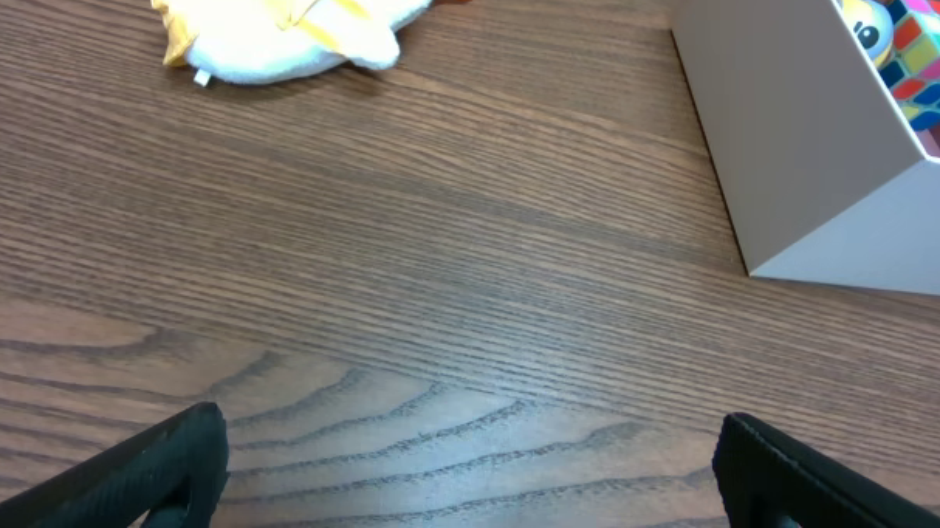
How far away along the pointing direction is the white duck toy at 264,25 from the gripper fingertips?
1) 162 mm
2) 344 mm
1)
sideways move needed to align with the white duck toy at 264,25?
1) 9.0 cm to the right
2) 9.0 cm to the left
2)
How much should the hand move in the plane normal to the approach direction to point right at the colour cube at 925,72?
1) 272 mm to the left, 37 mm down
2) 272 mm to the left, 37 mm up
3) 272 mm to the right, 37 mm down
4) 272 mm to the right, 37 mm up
4)
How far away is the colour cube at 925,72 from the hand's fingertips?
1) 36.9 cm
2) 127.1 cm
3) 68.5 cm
1)
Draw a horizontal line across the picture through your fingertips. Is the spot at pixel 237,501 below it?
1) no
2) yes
2)
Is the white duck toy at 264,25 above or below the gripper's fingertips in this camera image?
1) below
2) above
2)
